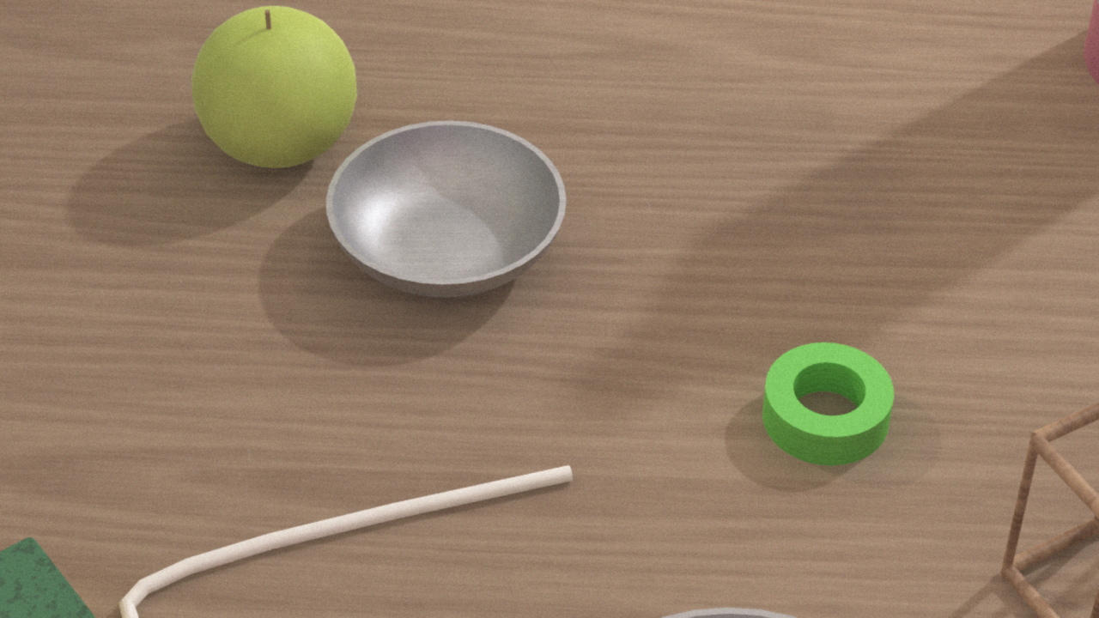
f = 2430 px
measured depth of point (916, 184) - 119 cm
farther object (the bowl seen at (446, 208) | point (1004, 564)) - the bowl seen at (446, 208)
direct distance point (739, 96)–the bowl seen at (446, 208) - 17 cm
